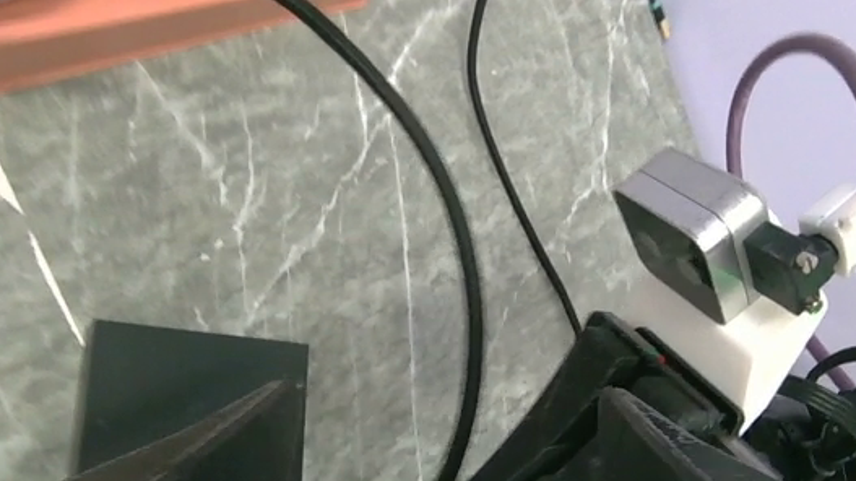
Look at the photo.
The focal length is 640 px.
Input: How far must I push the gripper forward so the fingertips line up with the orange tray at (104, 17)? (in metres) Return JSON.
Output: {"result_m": 0.201}
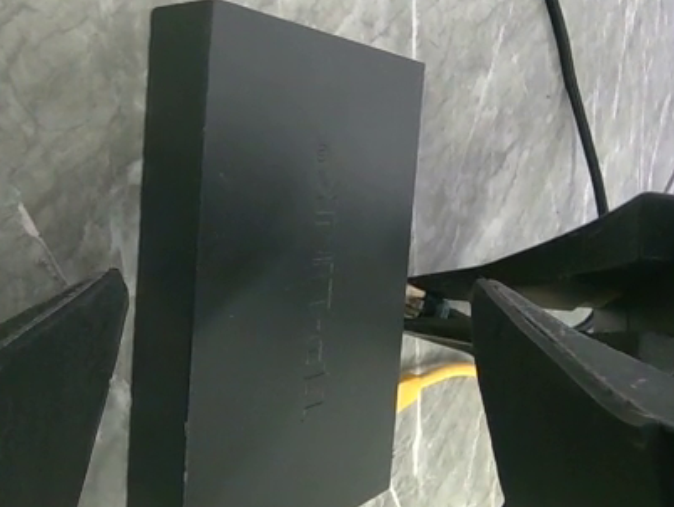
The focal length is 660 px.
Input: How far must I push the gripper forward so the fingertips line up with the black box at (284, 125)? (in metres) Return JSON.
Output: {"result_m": 0.054}
